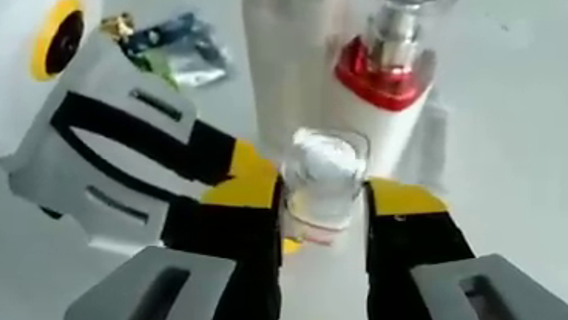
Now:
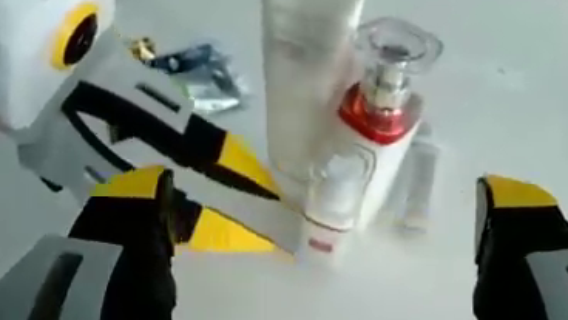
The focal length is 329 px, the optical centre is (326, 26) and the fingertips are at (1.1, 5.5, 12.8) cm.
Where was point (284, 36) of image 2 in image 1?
out of view
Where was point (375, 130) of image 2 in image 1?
[383, 94]
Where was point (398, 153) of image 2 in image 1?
[411, 118]
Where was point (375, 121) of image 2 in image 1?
[382, 82]
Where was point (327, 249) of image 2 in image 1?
[327, 244]
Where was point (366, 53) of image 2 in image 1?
out of view
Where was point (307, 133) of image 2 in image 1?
[299, 100]
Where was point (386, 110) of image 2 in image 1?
[395, 68]
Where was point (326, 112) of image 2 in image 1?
[320, 73]
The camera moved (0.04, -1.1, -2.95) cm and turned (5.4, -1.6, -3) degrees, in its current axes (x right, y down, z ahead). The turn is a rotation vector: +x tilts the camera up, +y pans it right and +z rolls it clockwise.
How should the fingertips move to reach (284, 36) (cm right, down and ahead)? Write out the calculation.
Match in image 1: out of view, so can't triangulate
Depth by eye ≈ 17.4 cm
Right of the camera = (x - centre x) × depth / focal length = (284 - 326) × 17.4 / 329 = -2.2 cm
Down from the camera = (y - centre y) × depth / focal length = (36 - 26) × 17.4 / 329 = 0.5 cm
Offset = (right, down, depth) - fingertips = (-2.2, 0.5, 17.4) - (1.1, 5.5, 12.8) = (-3.3, -5.0, 4.6) cm
Would the fingertips close on that exact spot? no
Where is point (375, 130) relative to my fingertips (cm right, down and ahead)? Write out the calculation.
Match in image 1: (383, 94)
Lens distortion: too large to triangulate
Depth by eye ≈ 15.4 cm
Right of the camera ≈ 2.4 cm
Down from the camera ≈ 5.1 cm
Offset = (right, down, depth) - fingertips = (2.4, 5.1, 15.4) - (1.1, 5.5, 12.8) = (1.3, -0.4, 2.6) cm
Would the fingertips close on that exact spot? no
